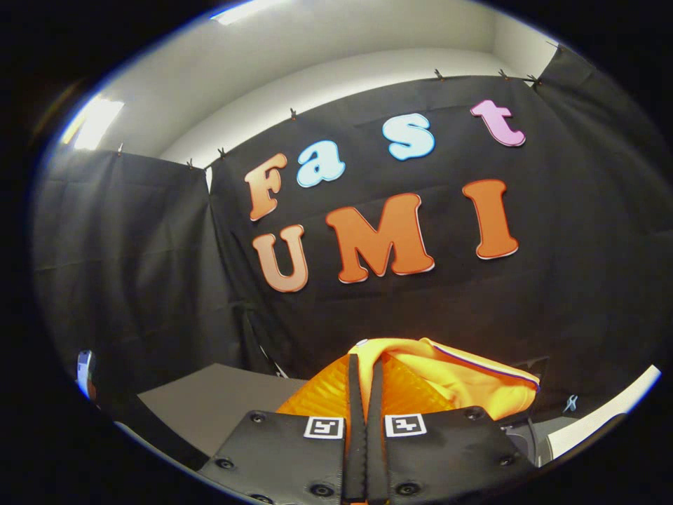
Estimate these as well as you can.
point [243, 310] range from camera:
1.10 m
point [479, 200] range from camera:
0.69 m
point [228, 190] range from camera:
1.18 m
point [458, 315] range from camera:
0.71 m
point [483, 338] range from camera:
0.66 m
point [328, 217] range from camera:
0.92 m
